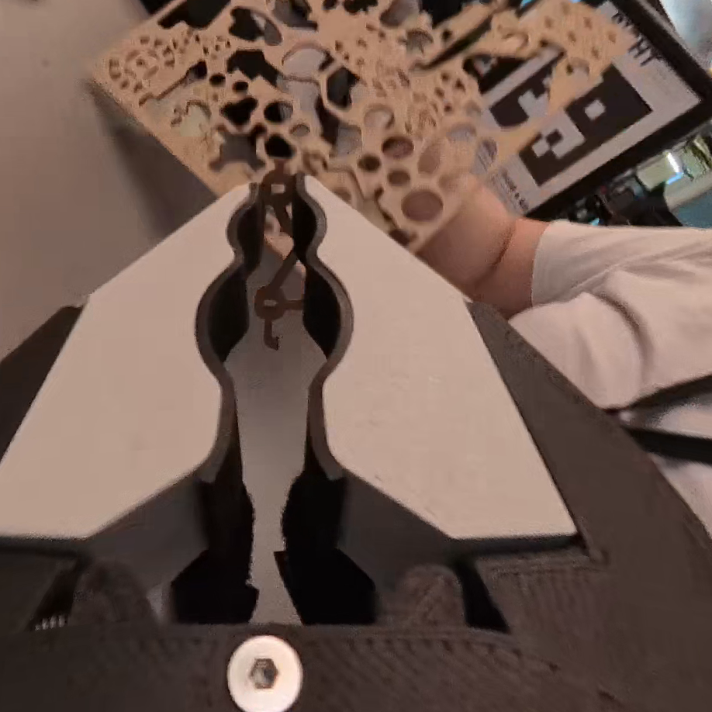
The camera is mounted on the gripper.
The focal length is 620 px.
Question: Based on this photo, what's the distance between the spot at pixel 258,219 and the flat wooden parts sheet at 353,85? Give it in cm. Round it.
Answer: 16

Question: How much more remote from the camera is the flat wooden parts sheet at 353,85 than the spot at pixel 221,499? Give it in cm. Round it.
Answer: 17

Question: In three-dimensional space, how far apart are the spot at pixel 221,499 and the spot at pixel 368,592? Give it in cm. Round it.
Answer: 17

